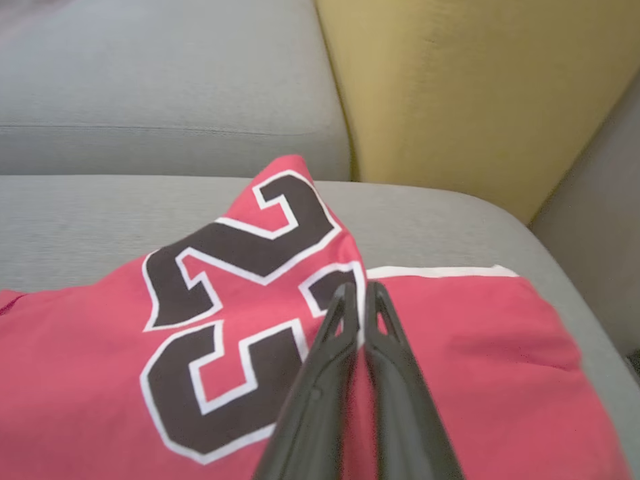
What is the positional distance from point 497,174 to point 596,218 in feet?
0.515

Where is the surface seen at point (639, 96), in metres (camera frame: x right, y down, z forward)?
(0.393, -0.180, 0.371)

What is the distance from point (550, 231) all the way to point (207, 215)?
514 mm

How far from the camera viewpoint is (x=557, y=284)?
0.308m

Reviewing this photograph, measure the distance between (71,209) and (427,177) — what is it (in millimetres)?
389

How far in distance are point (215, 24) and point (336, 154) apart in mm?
436

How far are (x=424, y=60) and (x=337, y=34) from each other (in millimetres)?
342

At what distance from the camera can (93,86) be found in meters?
0.493

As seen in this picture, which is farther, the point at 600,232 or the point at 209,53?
the point at 209,53

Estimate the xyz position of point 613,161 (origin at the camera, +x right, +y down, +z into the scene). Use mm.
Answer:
(392, -108, 407)

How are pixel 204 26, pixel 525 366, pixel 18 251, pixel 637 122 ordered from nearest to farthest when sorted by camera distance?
pixel 525 366
pixel 18 251
pixel 637 122
pixel 204 26

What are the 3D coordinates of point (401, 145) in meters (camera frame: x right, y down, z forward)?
(0.105, -0.122, 0.428)

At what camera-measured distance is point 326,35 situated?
2.476 ft

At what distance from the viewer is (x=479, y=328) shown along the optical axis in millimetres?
193

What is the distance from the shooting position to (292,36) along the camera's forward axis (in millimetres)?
775

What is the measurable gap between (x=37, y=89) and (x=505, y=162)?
2.081 ft

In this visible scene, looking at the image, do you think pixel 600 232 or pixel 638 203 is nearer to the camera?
pixel 638 203

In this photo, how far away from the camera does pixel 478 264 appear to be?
30.3 centimetres

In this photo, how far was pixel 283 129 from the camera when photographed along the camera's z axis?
0.494 metres

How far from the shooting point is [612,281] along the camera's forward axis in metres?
0.410

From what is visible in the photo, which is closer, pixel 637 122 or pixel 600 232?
pixel 637 122

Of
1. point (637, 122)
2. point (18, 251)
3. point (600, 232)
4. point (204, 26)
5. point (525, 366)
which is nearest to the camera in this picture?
point (525, 366)

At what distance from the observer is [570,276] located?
1.549 feet
